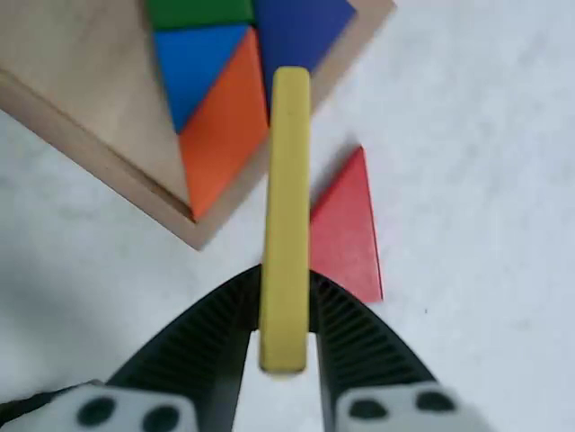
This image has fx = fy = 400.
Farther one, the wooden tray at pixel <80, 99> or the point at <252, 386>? the point at <252, 386>
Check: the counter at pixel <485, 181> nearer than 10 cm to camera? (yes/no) no
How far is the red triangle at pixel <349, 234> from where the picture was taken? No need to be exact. 17 cm
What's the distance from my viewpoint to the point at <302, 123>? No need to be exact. 11 cm
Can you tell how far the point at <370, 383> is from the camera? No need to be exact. 8 cm
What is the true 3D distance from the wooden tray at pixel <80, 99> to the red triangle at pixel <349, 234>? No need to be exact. 12 cm
